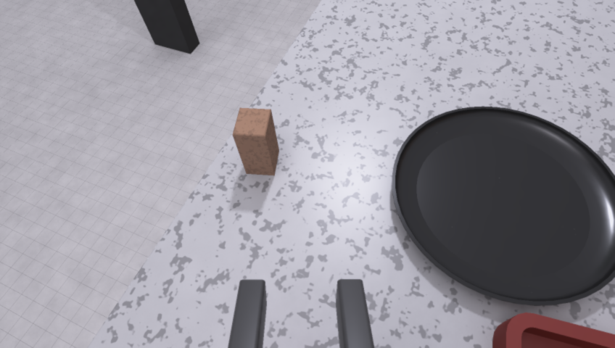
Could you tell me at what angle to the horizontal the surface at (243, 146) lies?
90 deg.

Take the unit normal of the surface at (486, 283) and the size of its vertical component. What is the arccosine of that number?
20 deg.

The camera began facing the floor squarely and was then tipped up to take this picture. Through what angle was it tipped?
33 deg.

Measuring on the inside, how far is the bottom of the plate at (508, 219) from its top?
1.2 centimetres.

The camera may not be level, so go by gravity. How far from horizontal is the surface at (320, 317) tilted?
0 deg.

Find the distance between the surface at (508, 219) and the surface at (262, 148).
19.4 centimetres.

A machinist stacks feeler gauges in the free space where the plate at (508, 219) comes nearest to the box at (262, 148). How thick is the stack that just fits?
9.6 centimetres.

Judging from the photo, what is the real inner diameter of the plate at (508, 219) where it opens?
16.5 centimetres.

